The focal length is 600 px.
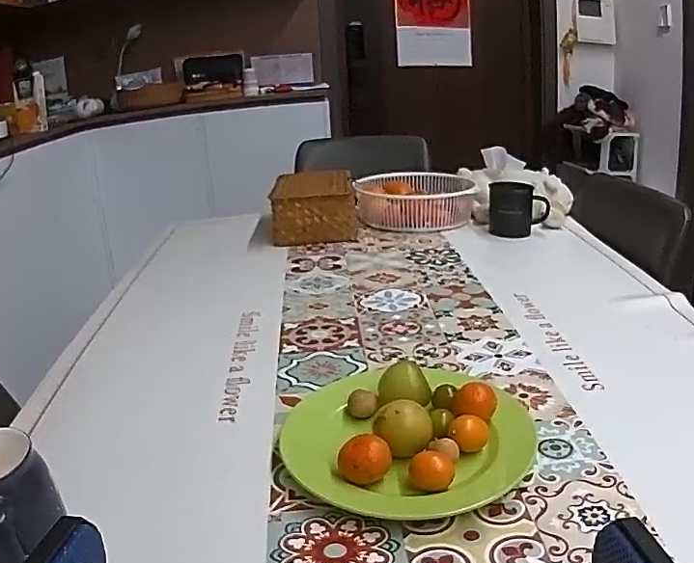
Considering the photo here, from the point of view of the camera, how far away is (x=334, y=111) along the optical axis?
2221 millimetres

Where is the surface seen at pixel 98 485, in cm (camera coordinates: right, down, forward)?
(-21.9, 17.4, 46.6)

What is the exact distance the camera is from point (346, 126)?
8.061 ft

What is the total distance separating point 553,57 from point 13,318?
224.4 cm

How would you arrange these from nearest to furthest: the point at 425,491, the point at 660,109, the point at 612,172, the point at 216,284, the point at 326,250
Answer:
1. the point at 425,491
2. the point at 216,284
3. the point at 326,250
4. the point at 660,109
5. the point at 612,172

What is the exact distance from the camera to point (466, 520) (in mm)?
411

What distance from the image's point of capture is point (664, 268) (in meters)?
0.895

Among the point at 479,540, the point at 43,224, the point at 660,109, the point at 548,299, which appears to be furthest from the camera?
the point at 660,109

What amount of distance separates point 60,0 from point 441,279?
1.863 meters

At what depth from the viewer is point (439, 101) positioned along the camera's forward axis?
100.15 inches

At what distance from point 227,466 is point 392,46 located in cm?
231.1

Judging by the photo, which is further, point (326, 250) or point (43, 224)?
point (43, 224)

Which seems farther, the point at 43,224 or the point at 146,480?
the point at 43,224

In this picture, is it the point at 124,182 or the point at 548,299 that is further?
the point at 124,182

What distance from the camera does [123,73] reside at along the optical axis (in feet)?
7.271

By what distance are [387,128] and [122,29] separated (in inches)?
47.95

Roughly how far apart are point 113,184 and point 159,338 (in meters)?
1.543

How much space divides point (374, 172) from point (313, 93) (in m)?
0.672

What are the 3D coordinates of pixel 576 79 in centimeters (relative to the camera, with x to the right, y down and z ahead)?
(98.5, -90.1, 234.7)

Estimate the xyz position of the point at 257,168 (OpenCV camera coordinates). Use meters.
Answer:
(-0.325, -0.417, 2.128)

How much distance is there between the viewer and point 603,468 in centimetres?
45.4

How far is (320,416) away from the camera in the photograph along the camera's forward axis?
1.737ft

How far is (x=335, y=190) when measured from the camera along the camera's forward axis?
1106 millimetres
